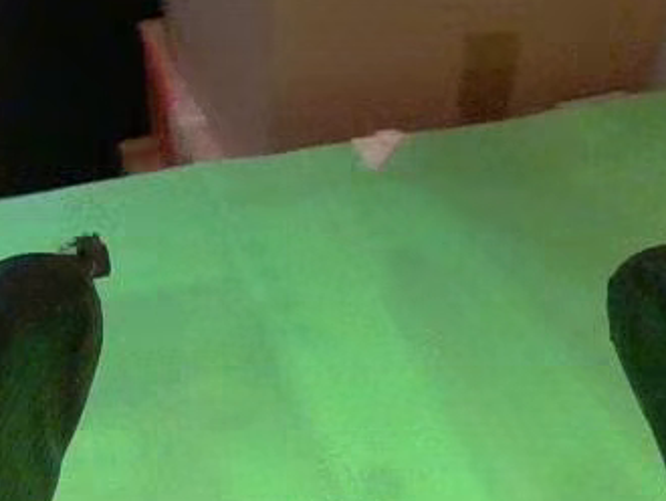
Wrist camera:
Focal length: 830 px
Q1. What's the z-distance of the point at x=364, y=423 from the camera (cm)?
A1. around 34.5 centimetres

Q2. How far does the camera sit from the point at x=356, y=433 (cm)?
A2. around 34.1 centimetres

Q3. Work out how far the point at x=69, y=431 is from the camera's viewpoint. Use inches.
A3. around 3.6 inches

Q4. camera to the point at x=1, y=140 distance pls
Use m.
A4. around 0.884 metres

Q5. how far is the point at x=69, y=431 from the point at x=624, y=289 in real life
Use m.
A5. around 0.067 metres

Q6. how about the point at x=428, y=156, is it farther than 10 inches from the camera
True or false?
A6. true

